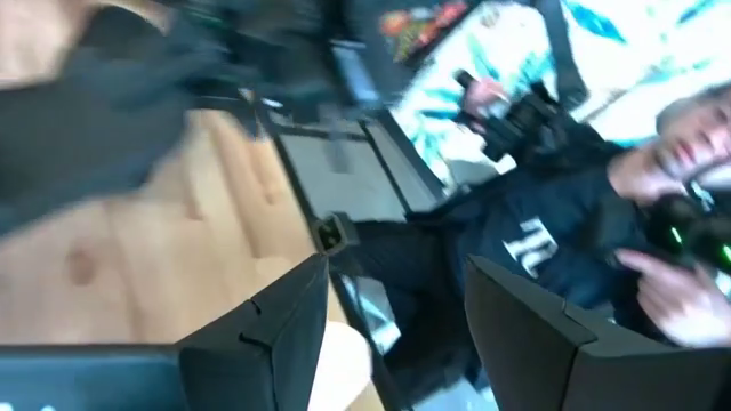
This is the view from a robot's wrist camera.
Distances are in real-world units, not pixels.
1. distance from the point at (438, 126) to the point at (377, 206)?
682 millimeters
2. Which one is closer up, the point at (126, 38) or the point at (377, 206)?
the point at (126, 38)
3. What's the range from the camera to the point at (398, 279)?
998 millimeters
4. I need to know which of the point at (138, 266) and the point at (400, 111) is farther from the camera.
the point at (400, 111)
5. What distance is there between the point at (398, 279) and the point at (138, 266)?
733 millimeters
6. What's farther from the viewpoint: the point at (34, 282) or the point at (438, 126)?
the point at (438, 126)
